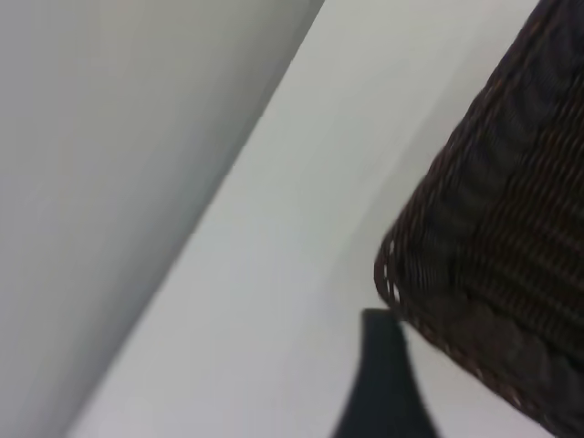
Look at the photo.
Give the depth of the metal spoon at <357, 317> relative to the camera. I don't see the metal spoon anywhere in the frame.
